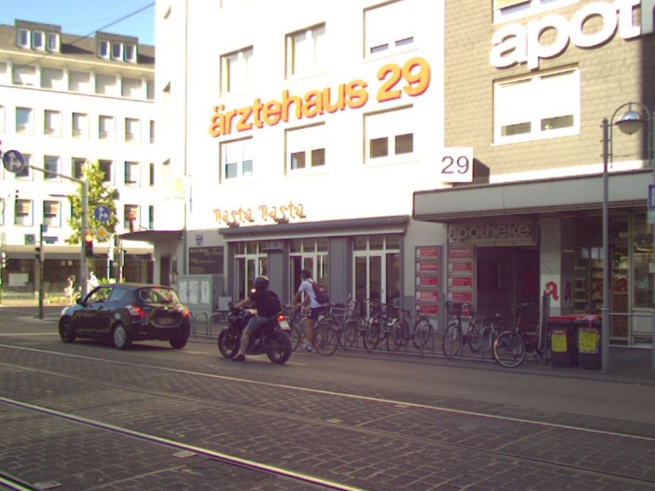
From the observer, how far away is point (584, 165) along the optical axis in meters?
16.2

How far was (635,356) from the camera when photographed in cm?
1416

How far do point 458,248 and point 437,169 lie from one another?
7.28 feet

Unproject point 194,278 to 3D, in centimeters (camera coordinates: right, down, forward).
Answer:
(-489, 118, 2545)

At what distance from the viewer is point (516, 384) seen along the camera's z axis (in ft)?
35.4

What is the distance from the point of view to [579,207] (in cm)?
1470

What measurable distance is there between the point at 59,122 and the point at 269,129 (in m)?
30.5

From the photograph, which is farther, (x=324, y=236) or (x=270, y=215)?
(x=270, y=215)

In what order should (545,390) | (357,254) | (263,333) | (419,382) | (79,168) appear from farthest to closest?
(79,168) → (357,254) → (263,333) → (419,382) → (545,390)

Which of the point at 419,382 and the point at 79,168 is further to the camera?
the point at 79,168

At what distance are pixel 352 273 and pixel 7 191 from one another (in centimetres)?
3453

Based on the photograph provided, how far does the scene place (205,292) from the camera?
80.2 ft

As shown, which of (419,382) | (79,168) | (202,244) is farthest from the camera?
(79,168)

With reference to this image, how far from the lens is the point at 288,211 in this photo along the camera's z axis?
22.4 metres

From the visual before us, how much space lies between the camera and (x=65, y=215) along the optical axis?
48301 millimetres

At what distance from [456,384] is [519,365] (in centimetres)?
314

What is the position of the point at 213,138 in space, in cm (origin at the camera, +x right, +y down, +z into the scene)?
(-410, -376, 2515)

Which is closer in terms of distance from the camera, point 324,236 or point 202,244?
point 324,236

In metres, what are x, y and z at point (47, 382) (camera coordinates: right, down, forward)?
(-4.01, 1.91, 9.88)

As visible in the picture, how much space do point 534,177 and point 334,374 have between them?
7988mm

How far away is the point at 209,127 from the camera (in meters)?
25.5

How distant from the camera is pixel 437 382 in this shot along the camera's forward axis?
437 inches

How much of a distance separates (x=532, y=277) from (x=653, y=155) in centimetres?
507
